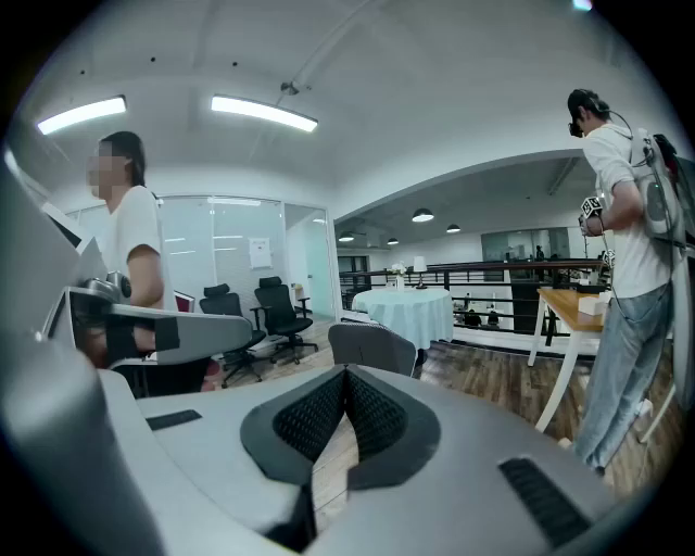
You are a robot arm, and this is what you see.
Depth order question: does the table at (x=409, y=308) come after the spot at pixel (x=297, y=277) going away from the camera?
no
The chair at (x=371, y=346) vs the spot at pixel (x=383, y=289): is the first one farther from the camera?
no
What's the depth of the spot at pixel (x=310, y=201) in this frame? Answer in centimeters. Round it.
Roughly 285 centimeters from the viewpoint.
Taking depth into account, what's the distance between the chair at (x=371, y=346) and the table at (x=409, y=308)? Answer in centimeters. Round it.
It comes to 67 centimeters.
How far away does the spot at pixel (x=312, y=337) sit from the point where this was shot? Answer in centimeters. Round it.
Estimated at 263 centimeters.
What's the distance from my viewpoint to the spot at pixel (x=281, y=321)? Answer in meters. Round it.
I'd estimate 2.13 meters.
